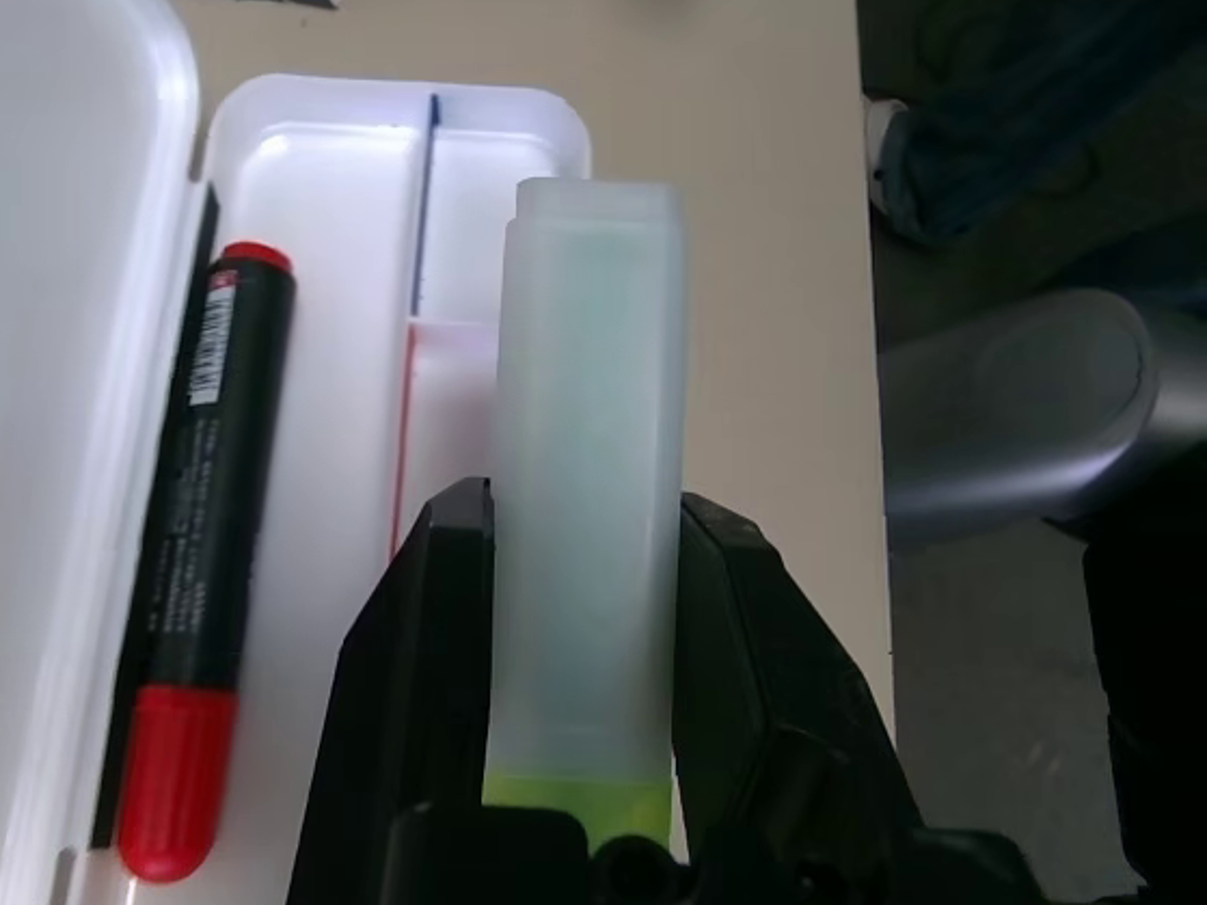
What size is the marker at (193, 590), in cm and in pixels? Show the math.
Real size ≈ 12.6 cm
Edge pixels: (153, 882), (243, 242)
Size in pixels = √((243 - 153)² + (882 - 242)²) = 646 px
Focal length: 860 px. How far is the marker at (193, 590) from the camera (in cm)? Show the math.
Depth = focal length · real size / size in pixels = 860 · 12.6 / 646 = 16.8 cm
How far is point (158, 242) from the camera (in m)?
0.18
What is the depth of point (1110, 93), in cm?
75.7
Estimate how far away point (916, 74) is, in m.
1.09
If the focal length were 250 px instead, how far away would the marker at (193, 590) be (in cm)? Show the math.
Depth = focal length · real size / size in pixels = 250 · 12.6 / 646 = 4.9 cm
